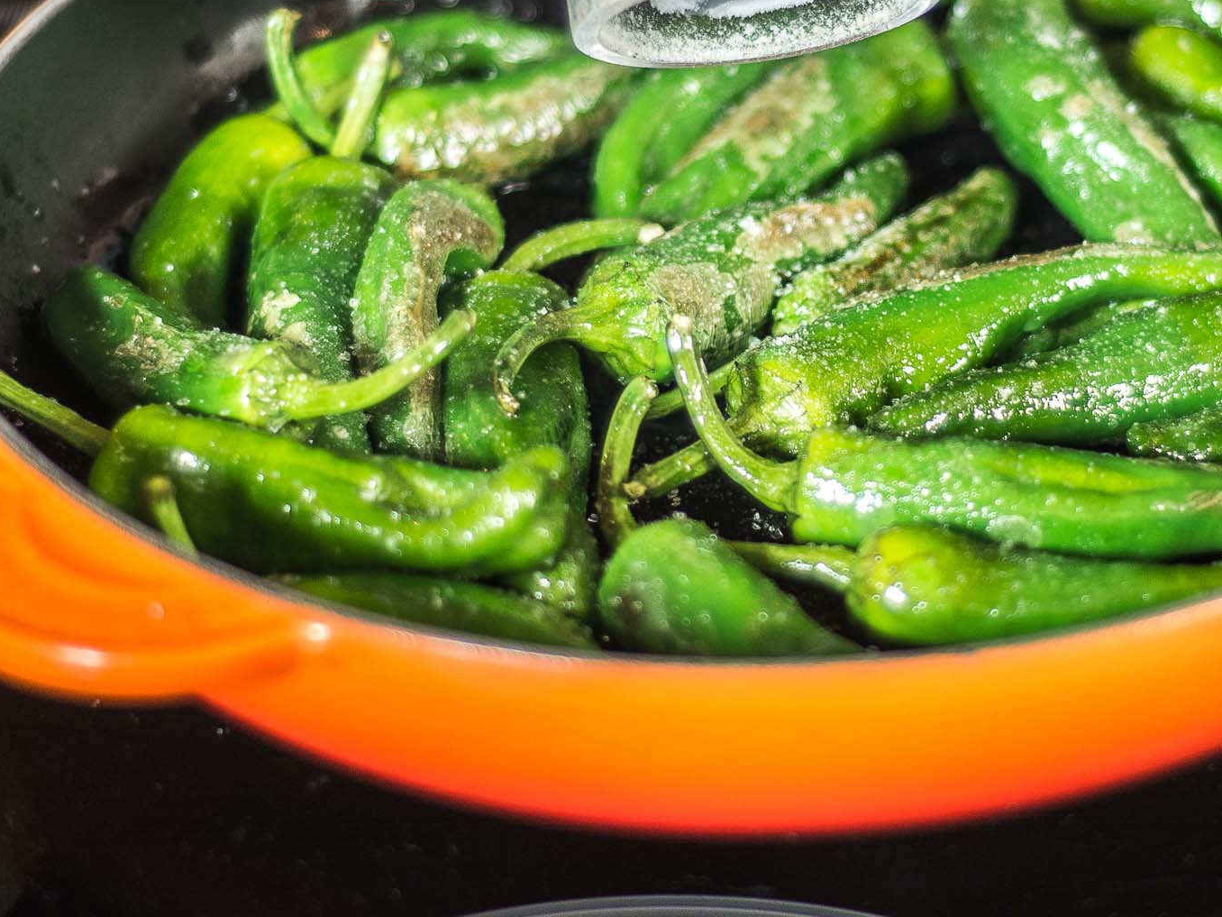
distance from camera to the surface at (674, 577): 37.4cm
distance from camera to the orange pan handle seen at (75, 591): 34.3cm
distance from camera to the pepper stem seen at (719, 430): 39.8cm
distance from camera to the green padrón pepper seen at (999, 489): 39.0cm
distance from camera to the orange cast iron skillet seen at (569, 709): 33.6cm
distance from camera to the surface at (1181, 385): 42.5cm
